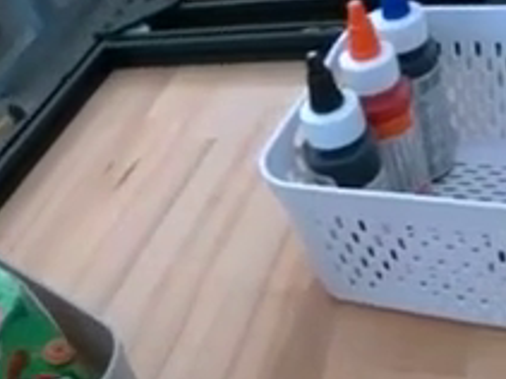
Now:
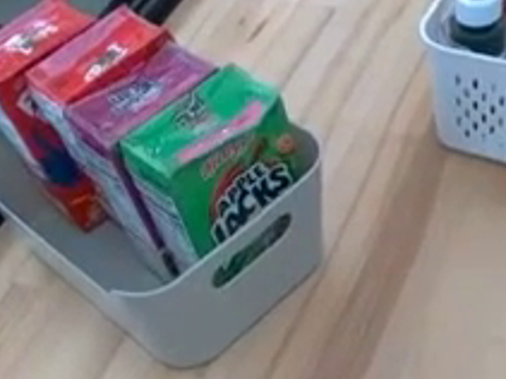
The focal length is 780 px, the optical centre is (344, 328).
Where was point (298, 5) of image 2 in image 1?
[174, 141]
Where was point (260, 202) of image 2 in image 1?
out of view
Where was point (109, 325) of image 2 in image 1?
out of view
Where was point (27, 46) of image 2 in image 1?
out of view
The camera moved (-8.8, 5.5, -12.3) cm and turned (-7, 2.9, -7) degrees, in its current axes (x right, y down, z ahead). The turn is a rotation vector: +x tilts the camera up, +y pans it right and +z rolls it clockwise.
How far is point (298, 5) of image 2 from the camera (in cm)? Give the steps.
In image 1: (174, 141)
Lens distortion: small
Without the rotation = (174, 141) rotated by (7, -2.9, 7) degrees = (156, 11)
Disparity in x = 156 - 298 = -142 px
Pixels from centre = 156 - 344 = -188 px
Depth = (focal length * move right - pixels from centre * move ahead) / disparity = (780 * (-8.8) - (-188) * (-12.3)) / (-142) = (-6864 - 2312.4) / (-142) = -9176.4 / (-142) = 64.6 cm
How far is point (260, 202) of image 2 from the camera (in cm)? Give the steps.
In image 1: out of view, so can't triangulate
Estimated depth ~ 41.2 cm
